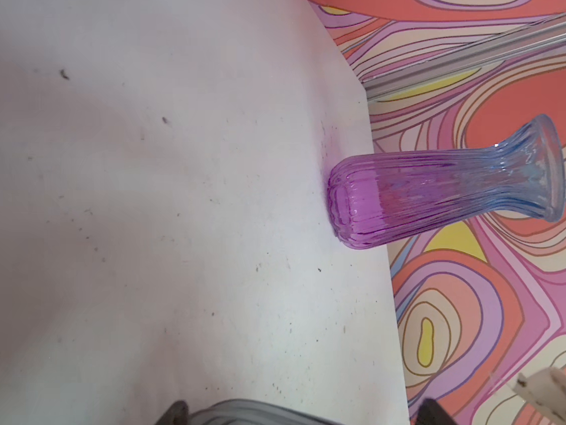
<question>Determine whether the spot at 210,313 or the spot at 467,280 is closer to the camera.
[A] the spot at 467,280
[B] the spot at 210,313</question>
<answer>B</answer>
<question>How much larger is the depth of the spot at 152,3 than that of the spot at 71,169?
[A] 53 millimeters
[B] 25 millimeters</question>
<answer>A</answer>
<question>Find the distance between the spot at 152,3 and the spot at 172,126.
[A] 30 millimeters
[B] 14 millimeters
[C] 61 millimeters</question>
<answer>C</answer>
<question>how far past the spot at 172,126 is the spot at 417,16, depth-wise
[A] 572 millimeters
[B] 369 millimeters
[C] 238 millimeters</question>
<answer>B</answer>
